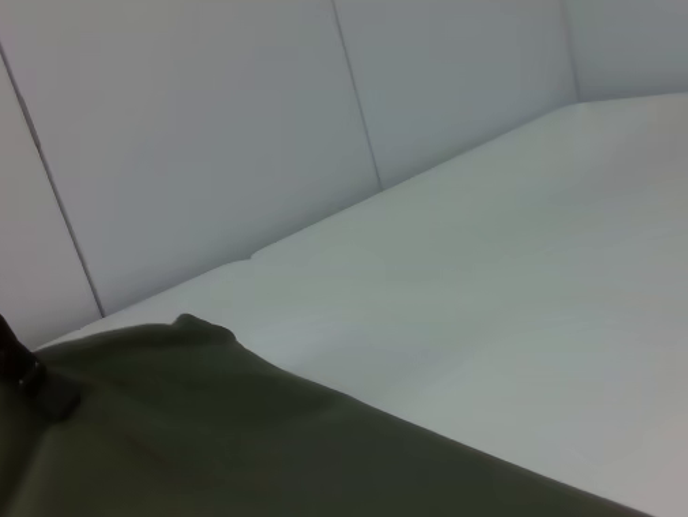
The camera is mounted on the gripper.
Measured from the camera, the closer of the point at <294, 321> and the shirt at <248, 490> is the shirt at <248, 490>.
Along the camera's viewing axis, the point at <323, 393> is 20.4 inches out.
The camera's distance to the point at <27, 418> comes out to 22.2 inches.
